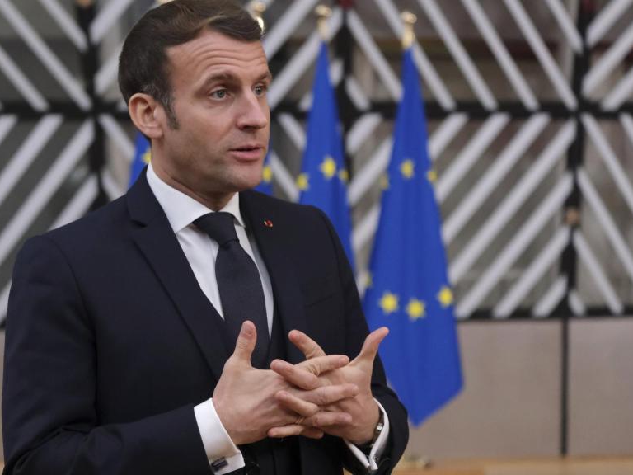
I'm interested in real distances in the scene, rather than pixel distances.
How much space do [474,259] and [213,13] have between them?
560 cm

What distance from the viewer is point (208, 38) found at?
7.24ft

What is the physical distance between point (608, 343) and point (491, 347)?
0.63 m

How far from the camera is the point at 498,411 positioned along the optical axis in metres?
7.77

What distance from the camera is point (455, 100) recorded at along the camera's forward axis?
763 cm

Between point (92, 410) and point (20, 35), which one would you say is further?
point (20, 35)

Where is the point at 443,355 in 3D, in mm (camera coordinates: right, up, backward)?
(537, -499, -6448)

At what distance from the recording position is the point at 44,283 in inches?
81.1

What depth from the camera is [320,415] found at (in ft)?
6.86

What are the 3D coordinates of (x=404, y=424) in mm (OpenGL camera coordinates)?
(139, -296, -2426)

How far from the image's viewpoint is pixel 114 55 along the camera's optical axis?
7306 mm

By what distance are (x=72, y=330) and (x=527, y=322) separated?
5.89 metres

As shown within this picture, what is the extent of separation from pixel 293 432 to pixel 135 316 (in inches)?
10.5

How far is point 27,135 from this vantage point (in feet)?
24.0

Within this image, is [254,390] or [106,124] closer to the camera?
[254,390]

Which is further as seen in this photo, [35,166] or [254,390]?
[35,166]

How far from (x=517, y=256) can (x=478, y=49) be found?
42.3 inches

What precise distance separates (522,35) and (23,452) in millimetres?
5943

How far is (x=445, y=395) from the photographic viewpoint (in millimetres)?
6460

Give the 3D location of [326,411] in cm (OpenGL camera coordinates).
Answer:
(1, -24, -212)

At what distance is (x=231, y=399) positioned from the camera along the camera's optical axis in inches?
78.8
